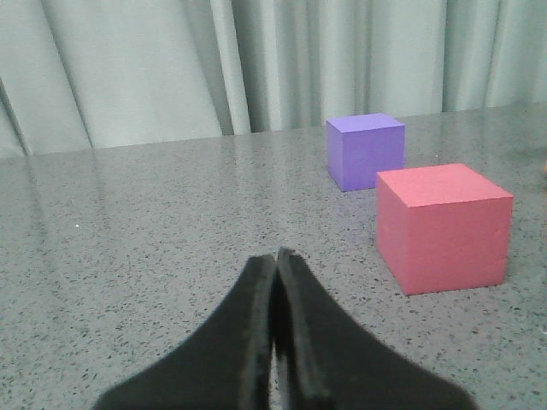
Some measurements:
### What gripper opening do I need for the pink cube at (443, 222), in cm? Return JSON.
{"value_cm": 8.3}

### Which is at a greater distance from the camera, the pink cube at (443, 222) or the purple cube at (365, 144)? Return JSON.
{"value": "purple cube"}

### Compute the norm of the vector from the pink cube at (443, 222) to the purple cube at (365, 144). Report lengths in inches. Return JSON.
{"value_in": 6.5}

